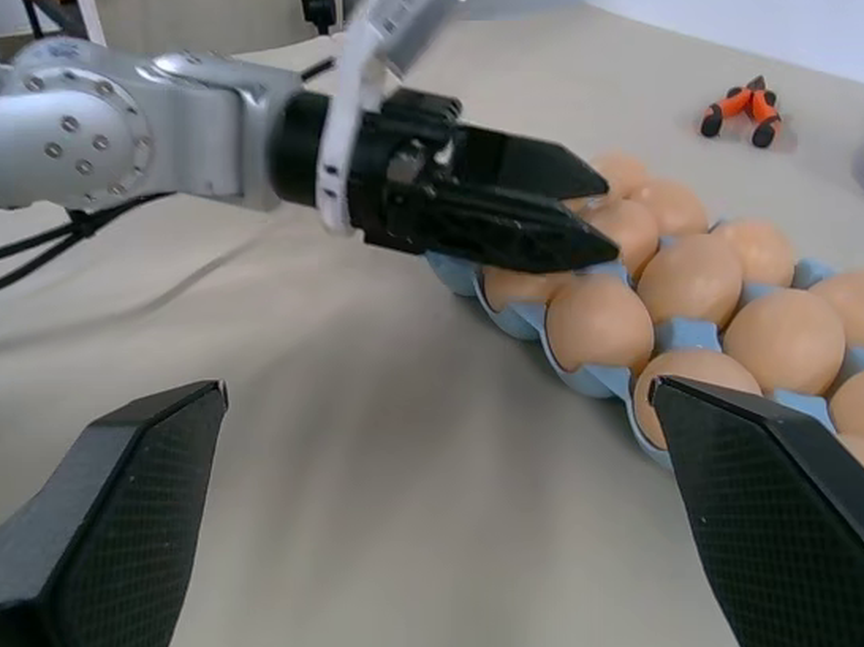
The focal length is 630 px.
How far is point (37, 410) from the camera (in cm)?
26.2
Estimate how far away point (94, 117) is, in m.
0.218
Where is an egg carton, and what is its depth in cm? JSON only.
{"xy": [522, 318], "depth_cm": 26.5}
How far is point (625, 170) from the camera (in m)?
0.340
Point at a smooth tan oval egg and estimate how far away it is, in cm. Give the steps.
Position in the image: (597, 318)
Edge pixels: (546, 323), (651, 323)
Apparent size = 651 - 546 = 105 px
True size ~ 4.0 cm
Depth = focal length * true size / apparent size = 630 * 4.0 / 105 = 24.0 cm
